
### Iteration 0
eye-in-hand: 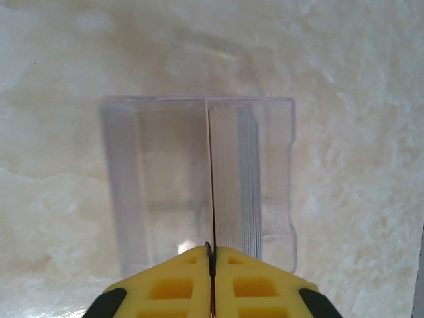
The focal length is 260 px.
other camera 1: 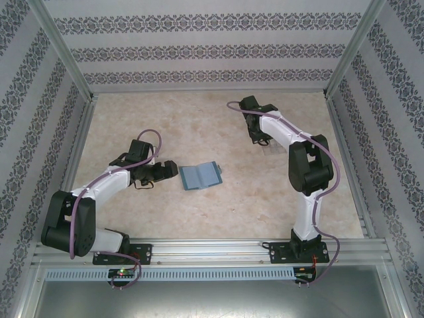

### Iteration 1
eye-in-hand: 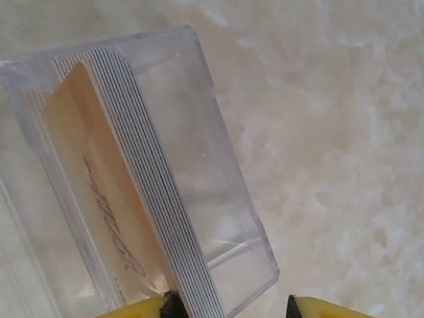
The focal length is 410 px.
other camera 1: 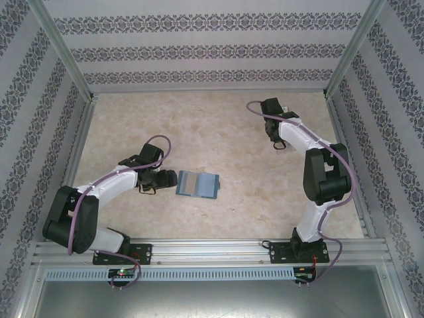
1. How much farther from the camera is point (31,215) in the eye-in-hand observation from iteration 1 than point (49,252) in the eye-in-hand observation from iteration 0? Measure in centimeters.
2.6 cm
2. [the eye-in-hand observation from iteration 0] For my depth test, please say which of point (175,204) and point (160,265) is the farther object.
point (175,204)
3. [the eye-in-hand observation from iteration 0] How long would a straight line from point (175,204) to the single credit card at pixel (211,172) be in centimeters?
3.1 cm
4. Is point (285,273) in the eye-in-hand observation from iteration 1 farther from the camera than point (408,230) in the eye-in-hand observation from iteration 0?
no
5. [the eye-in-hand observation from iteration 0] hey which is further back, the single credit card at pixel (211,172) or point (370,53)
point (370,53)
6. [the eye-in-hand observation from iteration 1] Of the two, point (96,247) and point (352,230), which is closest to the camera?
point (96,247)
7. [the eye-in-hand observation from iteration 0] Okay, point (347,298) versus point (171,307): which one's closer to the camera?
point (171,307)
